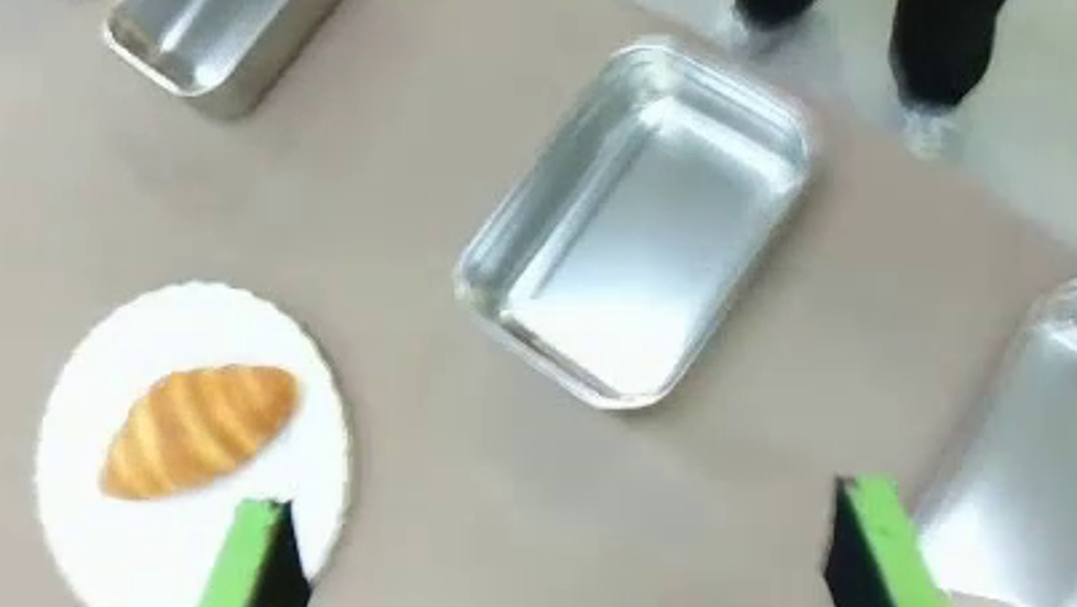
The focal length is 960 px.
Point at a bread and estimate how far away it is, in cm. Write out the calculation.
Location: (204, 426)
Edge pixels: (186, 369), (210, 481)
Apparent size = sqrt((210 - 186)^2 + (481 - 369)^2) = 115 px
Actual size ≈ 6.6 cm
Distance from the camera = focal length * actual size / apparent size = 960 * 6.6 / 115 = 55.1 cm
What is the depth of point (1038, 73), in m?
1.424
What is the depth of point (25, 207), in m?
0.658
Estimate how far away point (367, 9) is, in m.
0.638
